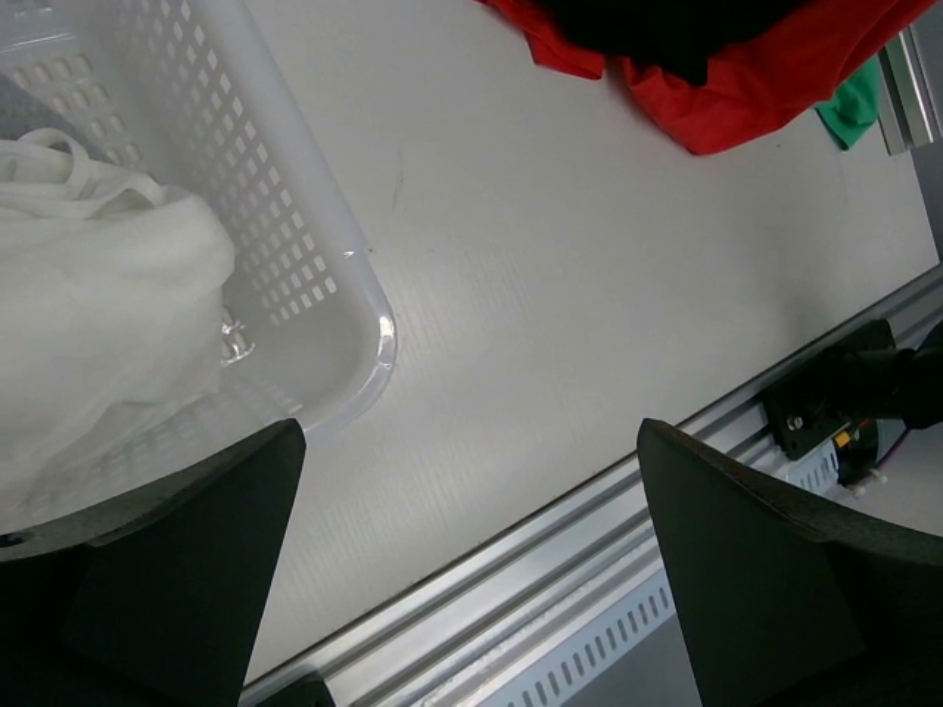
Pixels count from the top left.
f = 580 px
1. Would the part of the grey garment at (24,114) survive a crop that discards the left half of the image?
no
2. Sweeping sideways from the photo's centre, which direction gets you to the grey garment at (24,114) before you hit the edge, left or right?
left
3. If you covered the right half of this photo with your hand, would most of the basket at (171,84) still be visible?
yes
